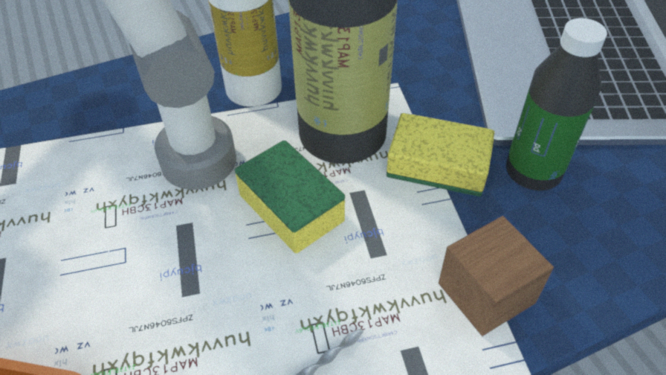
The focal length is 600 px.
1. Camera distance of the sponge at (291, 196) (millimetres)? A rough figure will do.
The range from the camera to the sponge at (291, 196) is 506 millimetres.
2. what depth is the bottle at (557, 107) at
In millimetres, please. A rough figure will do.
The image puts the bottle at (557, 107) at a depth of 479 millimetres.
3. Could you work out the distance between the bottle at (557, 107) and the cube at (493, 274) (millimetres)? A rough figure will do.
Measured point to point, the bottle at (557, 107) and the cube at (493, 274) are 147 millimetres apart.
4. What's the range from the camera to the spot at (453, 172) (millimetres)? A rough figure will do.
Measured from the camera, the spot at (453, 172) is 535 millimetres away.
